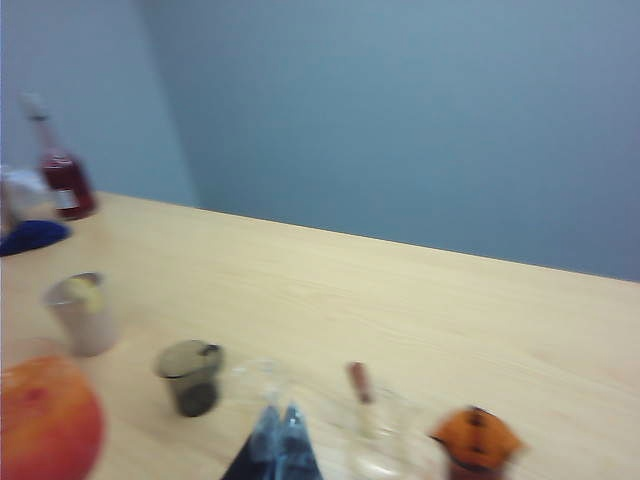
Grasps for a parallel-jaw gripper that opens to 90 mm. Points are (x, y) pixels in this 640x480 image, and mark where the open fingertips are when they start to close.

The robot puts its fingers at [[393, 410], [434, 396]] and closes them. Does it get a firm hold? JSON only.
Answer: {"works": false, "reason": "misses"}

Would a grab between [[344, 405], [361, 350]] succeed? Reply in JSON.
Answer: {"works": false, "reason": "slips"}

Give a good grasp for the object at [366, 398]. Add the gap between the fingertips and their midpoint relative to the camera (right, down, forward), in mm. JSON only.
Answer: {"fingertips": [[344, 404], [379, 395]], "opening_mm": 38, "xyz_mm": [38, 167, 472]}

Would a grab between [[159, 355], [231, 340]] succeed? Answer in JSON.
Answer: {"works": false, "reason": "misses"}

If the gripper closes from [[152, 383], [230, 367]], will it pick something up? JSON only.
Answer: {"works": true}

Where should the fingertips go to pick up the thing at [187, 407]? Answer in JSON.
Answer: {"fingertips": [[153, 393], [233, 360]]}

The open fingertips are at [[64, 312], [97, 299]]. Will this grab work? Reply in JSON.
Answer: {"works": false, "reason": "too_narrow"}

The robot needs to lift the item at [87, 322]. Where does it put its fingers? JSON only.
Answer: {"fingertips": [[44, 320], [116, 291]]}

